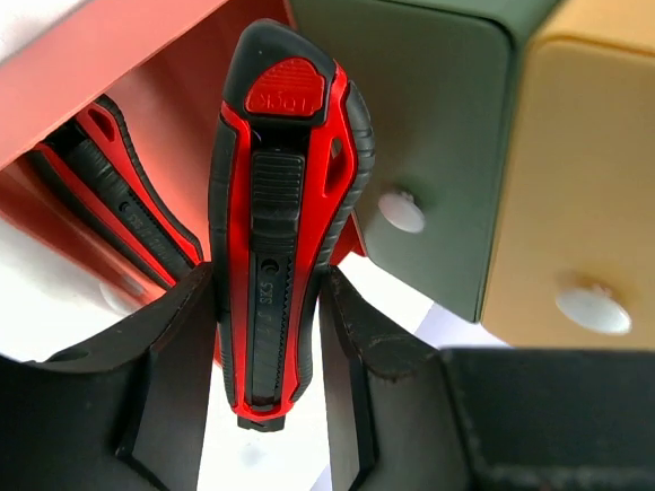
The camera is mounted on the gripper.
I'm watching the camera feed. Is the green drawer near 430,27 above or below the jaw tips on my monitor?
above
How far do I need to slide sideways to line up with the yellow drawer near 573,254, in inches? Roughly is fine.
4 inches right
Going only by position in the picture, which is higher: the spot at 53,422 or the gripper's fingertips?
the gripper's fingertips
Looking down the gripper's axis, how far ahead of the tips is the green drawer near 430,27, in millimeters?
around 24 millimeters
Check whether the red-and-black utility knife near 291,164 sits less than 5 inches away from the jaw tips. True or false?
true
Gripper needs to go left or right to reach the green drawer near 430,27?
right
